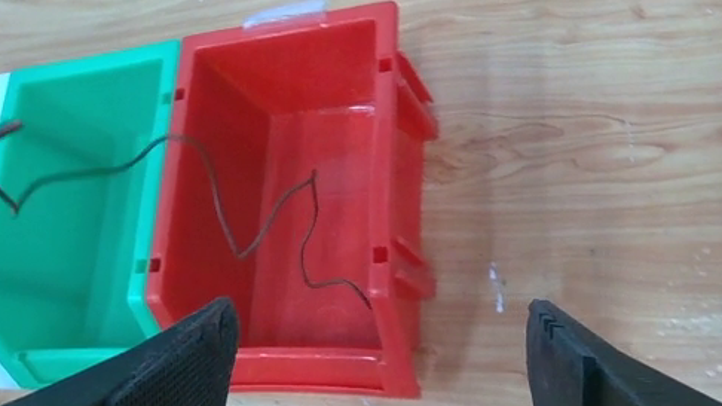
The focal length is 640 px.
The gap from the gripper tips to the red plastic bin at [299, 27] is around 0.208 metres.
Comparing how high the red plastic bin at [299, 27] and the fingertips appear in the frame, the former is higher.
